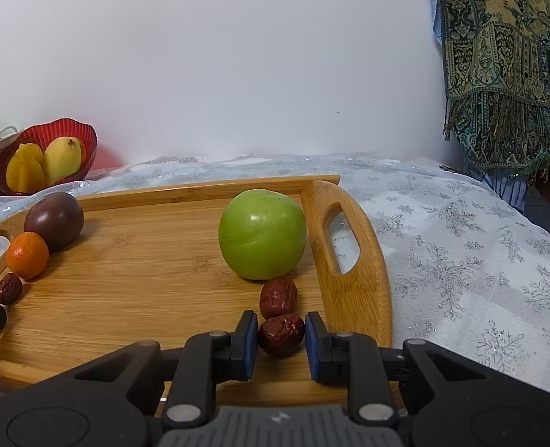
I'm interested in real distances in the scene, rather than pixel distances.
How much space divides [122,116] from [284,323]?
0.648 m

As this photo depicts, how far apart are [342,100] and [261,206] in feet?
1.653

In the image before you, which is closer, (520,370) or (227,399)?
(227,399)

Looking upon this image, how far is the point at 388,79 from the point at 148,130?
50.7 cm

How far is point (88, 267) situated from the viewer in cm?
24.5

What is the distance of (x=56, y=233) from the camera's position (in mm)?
258

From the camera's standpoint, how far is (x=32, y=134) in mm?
552

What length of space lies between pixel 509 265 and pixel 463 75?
1.548 ft

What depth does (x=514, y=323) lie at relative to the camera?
0.173m

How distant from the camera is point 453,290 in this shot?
208 millimetres

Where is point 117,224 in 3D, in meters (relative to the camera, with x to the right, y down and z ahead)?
(-0.162, 0.000, 0.311)

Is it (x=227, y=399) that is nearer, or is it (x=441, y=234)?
(x=227, y=399)

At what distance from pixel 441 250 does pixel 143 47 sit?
637 millimetres

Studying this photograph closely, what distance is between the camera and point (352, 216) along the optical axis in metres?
0.231

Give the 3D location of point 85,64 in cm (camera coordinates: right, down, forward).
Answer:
(-41.0, -34.9, 56.6)

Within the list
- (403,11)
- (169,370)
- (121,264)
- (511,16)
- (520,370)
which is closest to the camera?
(169,370)

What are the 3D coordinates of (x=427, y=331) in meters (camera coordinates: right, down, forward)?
(0.093, 0.065, 0.177)

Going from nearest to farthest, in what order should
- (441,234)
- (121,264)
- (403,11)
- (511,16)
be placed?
(121,264) → (441,234) → (511,16) → (403,11)

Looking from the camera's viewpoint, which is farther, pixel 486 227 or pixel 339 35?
pixel 339 35

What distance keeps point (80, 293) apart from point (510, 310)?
0.318 metres

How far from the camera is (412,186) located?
401mm

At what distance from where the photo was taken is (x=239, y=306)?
0.653ft

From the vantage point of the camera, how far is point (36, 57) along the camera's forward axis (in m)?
0.540
